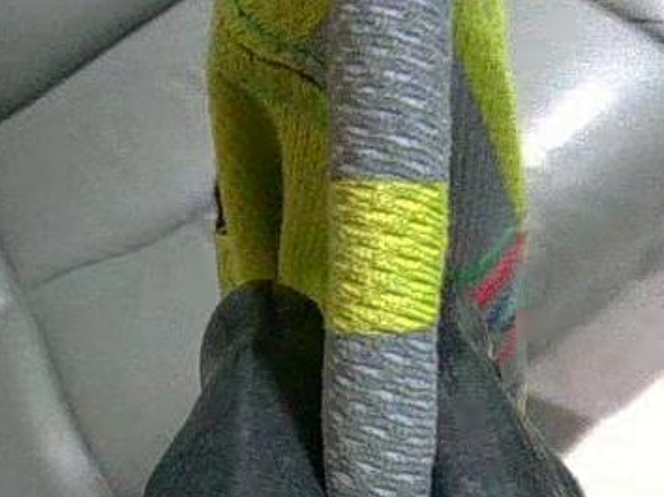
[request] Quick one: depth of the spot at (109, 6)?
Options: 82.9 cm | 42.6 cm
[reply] 82.9 cm
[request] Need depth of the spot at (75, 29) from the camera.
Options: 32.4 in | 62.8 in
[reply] 32.4 in
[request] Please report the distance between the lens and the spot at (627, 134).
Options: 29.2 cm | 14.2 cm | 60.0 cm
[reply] 60.0 cm
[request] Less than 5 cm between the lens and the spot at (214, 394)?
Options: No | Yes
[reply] No
